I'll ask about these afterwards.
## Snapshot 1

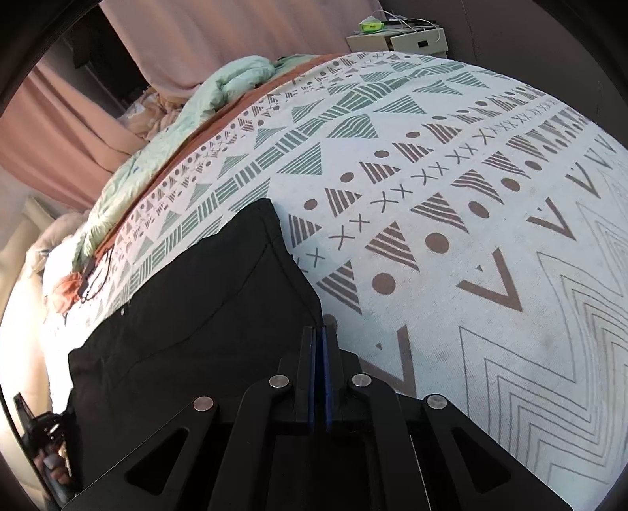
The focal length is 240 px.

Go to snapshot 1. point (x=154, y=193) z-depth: 51.4 centimetres
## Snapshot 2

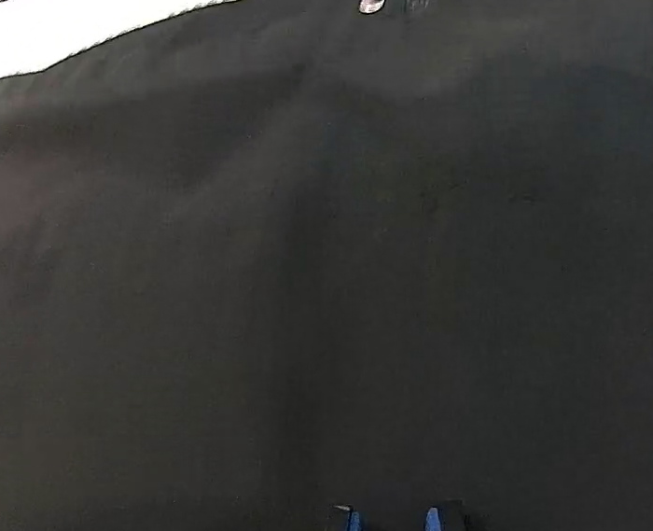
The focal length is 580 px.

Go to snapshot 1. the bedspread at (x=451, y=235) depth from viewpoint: 15.1 centimetres
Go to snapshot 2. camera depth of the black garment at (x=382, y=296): 14.8 centimetres
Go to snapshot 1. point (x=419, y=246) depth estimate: 16.0 centimetres
